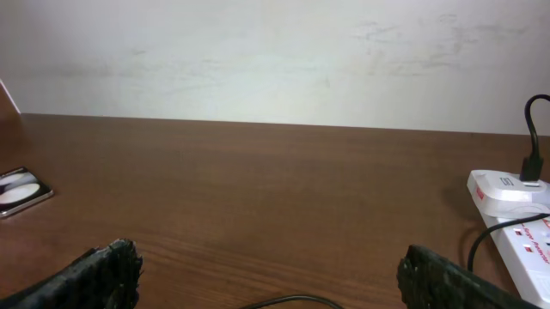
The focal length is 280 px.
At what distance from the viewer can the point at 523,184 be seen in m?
0.30

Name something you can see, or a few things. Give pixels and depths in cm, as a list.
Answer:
- pale wall (275,51): 58.1 cm

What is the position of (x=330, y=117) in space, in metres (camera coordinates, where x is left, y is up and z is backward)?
(-0.128, 0.080, -0.615)

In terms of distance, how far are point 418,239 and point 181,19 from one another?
1.986 feet

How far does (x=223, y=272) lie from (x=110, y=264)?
0.24m

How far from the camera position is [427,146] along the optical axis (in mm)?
514

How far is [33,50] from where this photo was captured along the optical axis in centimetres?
75.5

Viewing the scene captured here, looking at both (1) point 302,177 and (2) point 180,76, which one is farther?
(2) point 180,76

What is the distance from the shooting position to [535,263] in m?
0.25

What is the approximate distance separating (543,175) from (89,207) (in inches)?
26.78

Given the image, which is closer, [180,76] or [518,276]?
[518,276]

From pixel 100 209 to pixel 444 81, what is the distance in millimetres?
631

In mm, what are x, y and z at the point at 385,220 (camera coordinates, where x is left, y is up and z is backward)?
(-143, -84, -352)

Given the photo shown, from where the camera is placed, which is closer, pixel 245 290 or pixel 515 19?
pixel 245 290

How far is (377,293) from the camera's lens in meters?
0.27

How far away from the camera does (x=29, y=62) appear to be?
0.78m

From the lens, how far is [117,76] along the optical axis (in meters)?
0.72

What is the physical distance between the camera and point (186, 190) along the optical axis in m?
0.44
